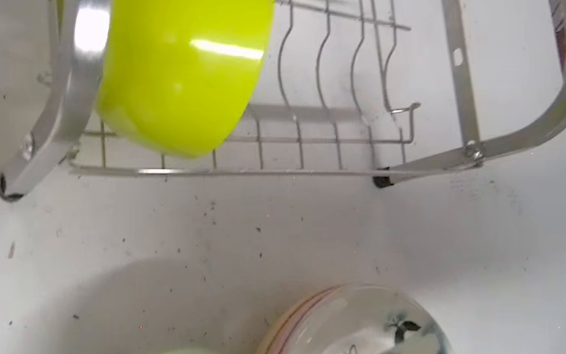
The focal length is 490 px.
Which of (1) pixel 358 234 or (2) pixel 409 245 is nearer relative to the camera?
(1) pixel 358 234

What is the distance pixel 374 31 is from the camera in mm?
483

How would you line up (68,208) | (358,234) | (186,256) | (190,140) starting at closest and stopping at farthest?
(190,140), (68,208), (186,256), (358,234)

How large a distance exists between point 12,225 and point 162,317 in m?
0.108

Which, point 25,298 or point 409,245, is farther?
point 409,245

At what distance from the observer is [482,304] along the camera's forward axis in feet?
1.740

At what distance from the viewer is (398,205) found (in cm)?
46.9

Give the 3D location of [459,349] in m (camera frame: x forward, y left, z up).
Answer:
(0.495, -0.149, -0.147)

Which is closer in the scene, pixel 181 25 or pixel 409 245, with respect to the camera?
pixel 181 25

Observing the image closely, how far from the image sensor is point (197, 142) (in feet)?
0.667

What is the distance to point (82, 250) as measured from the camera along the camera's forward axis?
10.46 inches

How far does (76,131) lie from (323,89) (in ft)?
0.944

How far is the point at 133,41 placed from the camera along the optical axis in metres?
0.177

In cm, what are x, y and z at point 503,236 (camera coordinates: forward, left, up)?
(57.4, -20.9, -5.8)

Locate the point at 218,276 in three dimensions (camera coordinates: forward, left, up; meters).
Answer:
(0.328, 0.045, -0.062)

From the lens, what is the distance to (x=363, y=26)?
1.541 ft

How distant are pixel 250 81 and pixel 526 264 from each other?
1.610 feet

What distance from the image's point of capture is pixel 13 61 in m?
0.255

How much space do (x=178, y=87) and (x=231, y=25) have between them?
0.028 metres

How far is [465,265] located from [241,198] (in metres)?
0.264

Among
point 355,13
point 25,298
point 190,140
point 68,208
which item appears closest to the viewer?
point 190,140

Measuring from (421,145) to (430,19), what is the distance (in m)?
0.124

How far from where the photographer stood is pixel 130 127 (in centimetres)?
20.0
